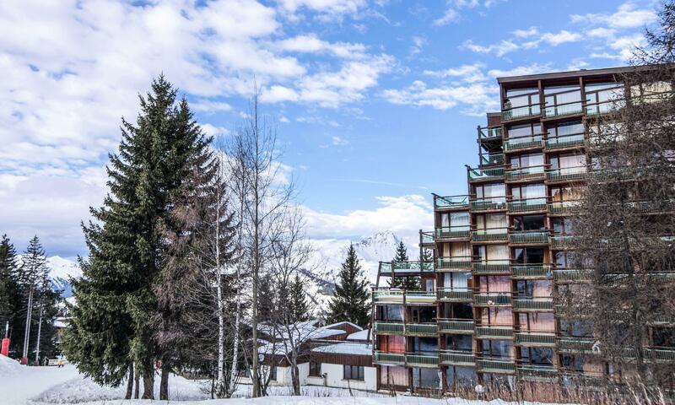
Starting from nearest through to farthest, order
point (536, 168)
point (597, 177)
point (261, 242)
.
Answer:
1. point (261, 242)
2. point (597, 177)
3. point (536, 168)

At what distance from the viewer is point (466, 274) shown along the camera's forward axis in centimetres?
3459

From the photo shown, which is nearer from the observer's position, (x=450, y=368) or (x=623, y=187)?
(x=623, y=187)

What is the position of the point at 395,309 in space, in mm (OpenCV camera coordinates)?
(4819, 8900, 36688)

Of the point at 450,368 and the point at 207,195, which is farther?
the point at 450,368

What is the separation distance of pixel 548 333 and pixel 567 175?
10.8 meters

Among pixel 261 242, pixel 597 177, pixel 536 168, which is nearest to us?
pixel 261 242

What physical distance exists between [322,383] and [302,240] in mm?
24684

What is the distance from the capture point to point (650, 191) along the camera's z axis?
1597 centimetres

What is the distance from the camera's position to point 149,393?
20641 millimetres

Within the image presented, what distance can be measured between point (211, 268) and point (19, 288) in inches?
1843

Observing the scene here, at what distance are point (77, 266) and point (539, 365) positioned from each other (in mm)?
28341

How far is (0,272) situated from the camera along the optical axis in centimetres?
4869

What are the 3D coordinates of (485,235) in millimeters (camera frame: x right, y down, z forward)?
(11096, 2497, 32969)

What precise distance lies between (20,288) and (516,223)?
56.1 metres

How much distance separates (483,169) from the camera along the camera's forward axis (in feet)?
111

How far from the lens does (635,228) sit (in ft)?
56.5

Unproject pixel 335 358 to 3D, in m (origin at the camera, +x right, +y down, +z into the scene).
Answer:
(-0.19, 13.88, 39.22)

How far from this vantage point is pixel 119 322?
20562 millimetres

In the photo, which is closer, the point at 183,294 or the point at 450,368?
the point at 183,294

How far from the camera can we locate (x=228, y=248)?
2019 cm

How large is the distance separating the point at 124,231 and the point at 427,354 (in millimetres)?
23840

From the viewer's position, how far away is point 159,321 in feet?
67.1
